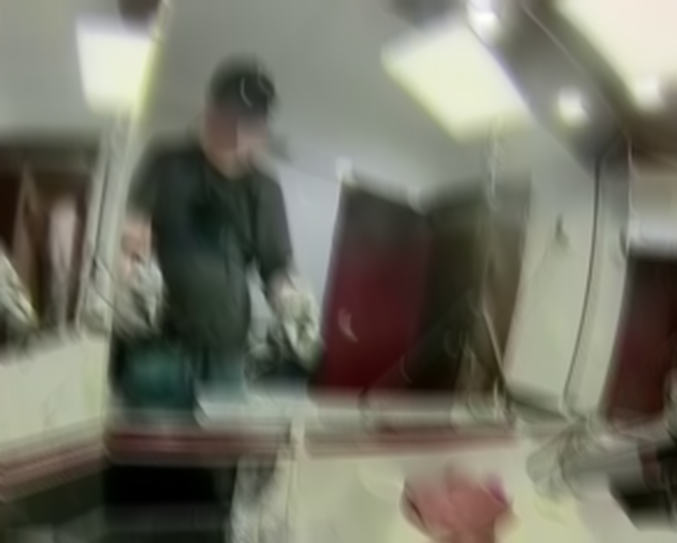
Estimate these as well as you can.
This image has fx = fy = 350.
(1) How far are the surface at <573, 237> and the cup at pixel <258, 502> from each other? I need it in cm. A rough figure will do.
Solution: approx. 178 centimeters
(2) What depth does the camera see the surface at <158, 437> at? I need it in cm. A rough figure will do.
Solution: approx. 34 centimeters
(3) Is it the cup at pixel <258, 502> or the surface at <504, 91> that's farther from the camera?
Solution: the surface at <504, 91>
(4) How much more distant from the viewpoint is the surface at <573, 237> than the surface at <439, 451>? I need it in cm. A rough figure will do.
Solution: approx. 100 centimeters
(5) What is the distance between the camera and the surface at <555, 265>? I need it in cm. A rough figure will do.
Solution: approx. 163 centimeters
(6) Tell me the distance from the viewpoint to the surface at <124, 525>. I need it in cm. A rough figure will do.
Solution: approx. 29 centimeters
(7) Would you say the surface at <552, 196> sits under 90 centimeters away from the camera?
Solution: no
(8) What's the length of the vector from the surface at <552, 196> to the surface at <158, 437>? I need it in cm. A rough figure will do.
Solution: approx. 196 centimeters
